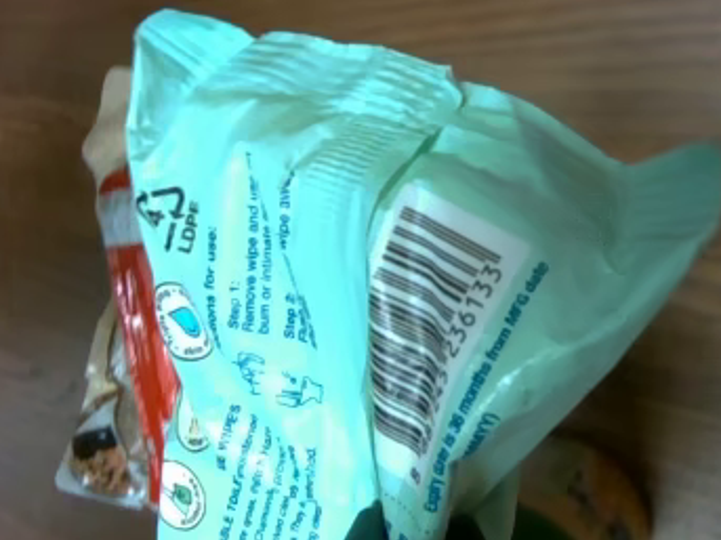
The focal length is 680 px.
**Question:** For this image, determine the depth of point column 66, row 70. A rough figure will do.
**Answer:** 0.38 m.

**Question:** Quick one: point column 255, row 9 or point column 141, row 532, which is farther out from the camera?
**Answer:** Point column 141, row 532.

**Question:** Of point column 587, row 530 and point column 72, row 61, is the latter farther from the camera? Yes or no?
**Answer:** Yes.

**Question:** Work out how far point column 495, row 47 is from the camera's viewpoint. A rough figure will do.
**Answer:** 0.25 m.

**Question:** How far does point column 95, row 478 lie from the point of view of this shot? A rough figure will do.
**Answer:** 0.36 m.

**Question:** How far off is point column 141, row 532 from point column 587, row 530? A rough figure will do.
**Answer:** 0.30 m.

